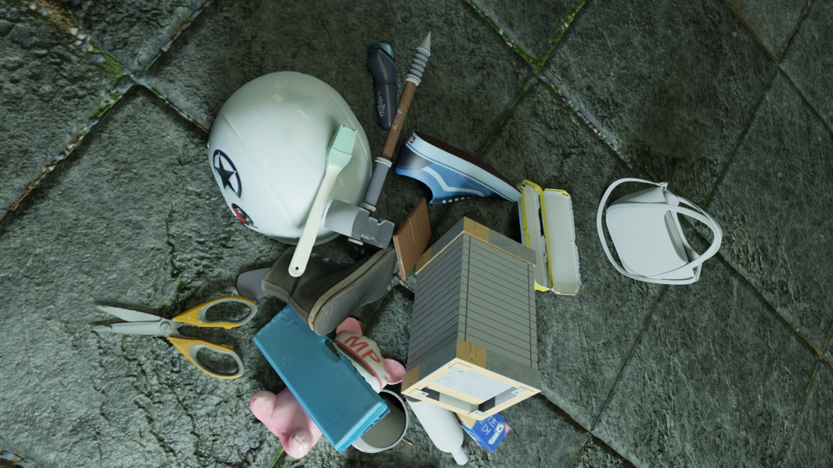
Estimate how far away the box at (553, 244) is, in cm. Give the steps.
Edge pixels: (540, 186), (553, 292)
Physical size ≈ 19.5 cm
Size in the image = √((553 - 540)² + (292 - 186)²) = 107 px
Focal length ≈ 600 px
Depth = focal length · physical size / size in the image = 600 · 19.5 / 107 = 109.3 cm
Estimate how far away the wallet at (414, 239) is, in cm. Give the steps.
Edge pixels: (424, 198), (405, 280)
Physical size ≈ 13.8 cm
Size in the image = √((424 - 405)² + (280 - 198)²) = 84 px
Depth = focal length · physical size / size in the image = 600 · 13.8 / 84 = 98.6 cm
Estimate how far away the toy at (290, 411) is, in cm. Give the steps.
Edge pixels: (286, 453), (398, 361)
Physical size ≈ 21.9 cm
Size in the image = √((398 - 286)² + (453 - 361)²) = 145 px
Depth = focal length · physical size / size in the image = 600 · 21.9 / 145 = 90.6 cm
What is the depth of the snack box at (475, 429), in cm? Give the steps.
Edge pixels: (411, 409), (510, 428)
Physical size ≈ 17.1 cm
Size in the image = √((510 - 411)² + (428 - 409)²) = 101 px
Depth = focal length · physical size / size in the image = 600 · 17.1 / 101 = 101.6 cm
